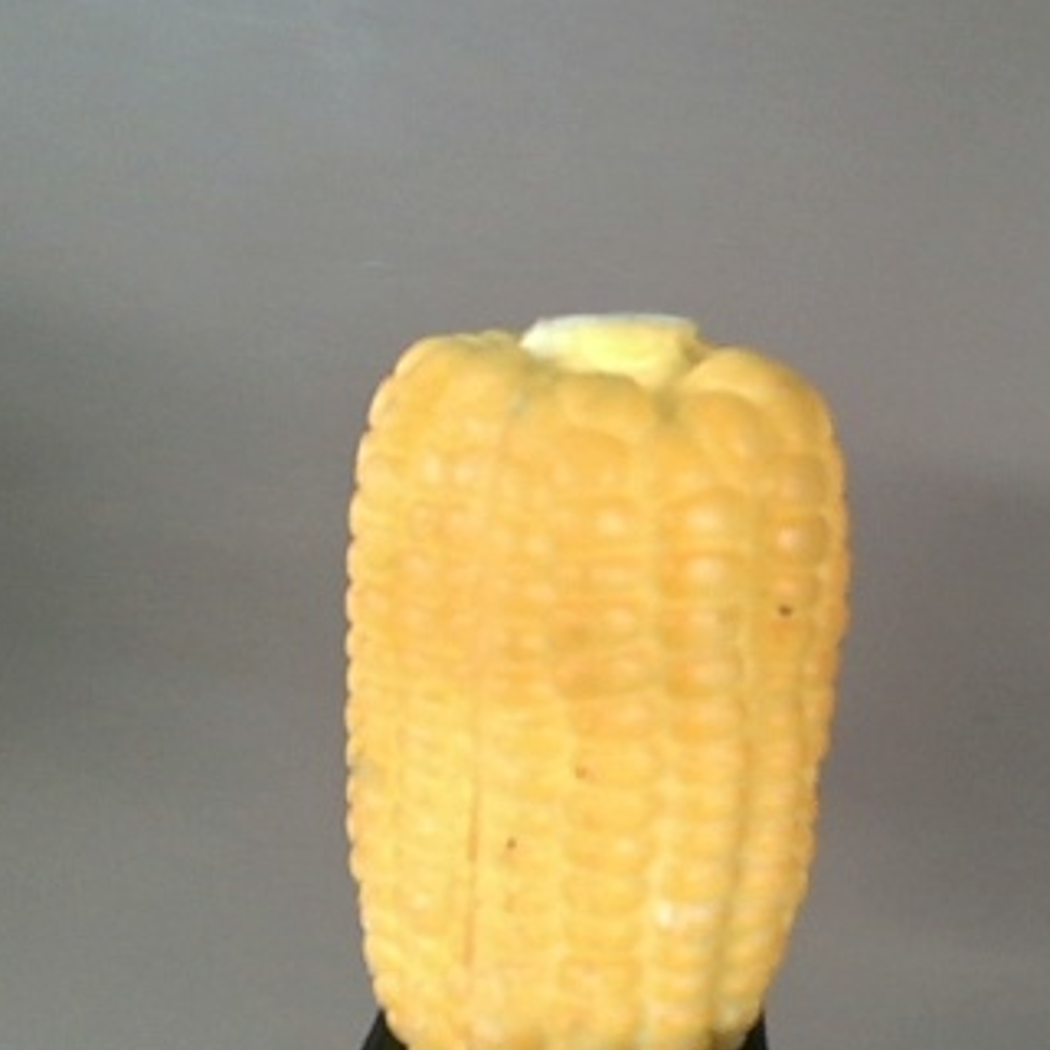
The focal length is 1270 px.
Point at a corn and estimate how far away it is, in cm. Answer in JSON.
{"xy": [600, 544], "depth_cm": 10.9}
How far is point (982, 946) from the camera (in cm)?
50.5
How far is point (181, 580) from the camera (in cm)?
49.2
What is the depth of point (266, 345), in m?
0.464
